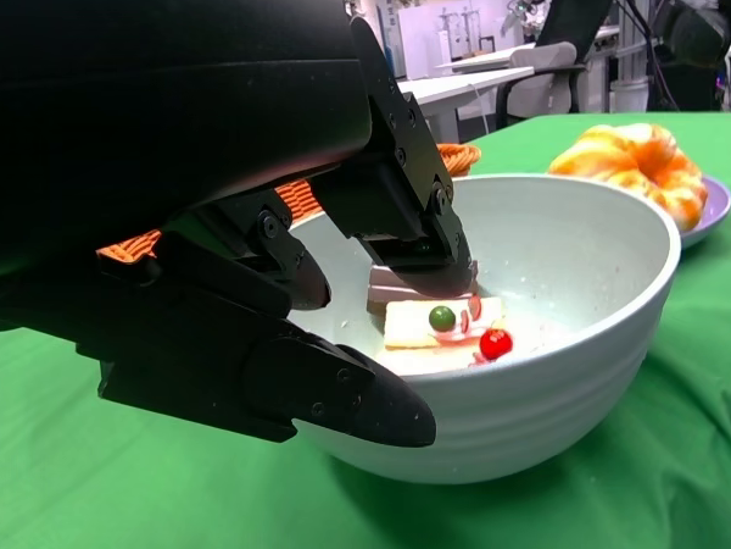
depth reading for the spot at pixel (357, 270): 29.6 cm
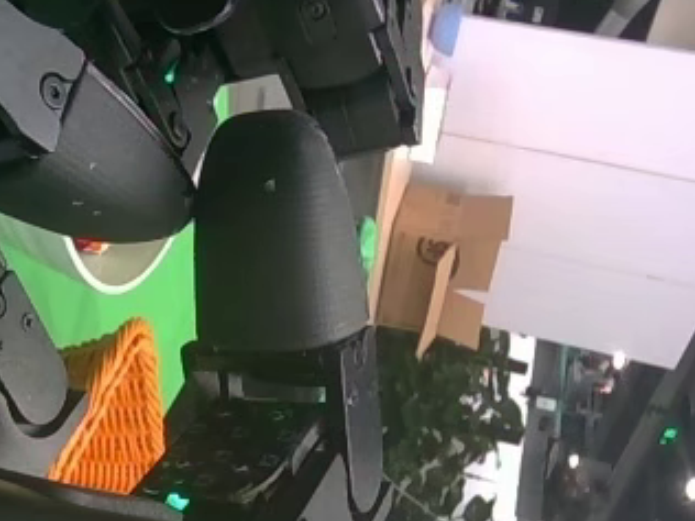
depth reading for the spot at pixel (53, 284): 52.0 cm
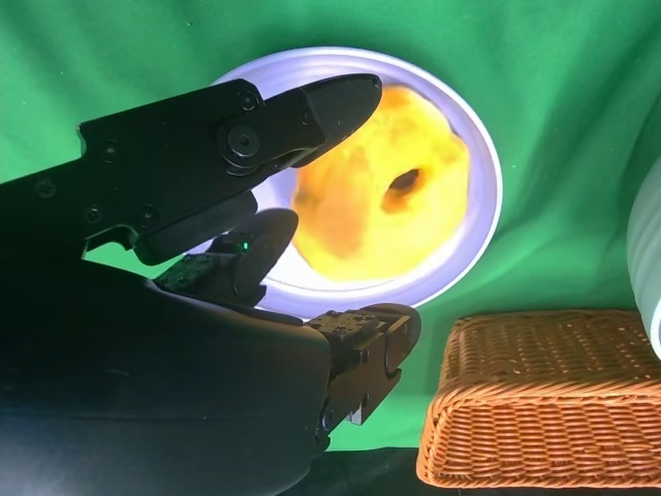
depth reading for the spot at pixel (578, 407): 38.0 cm
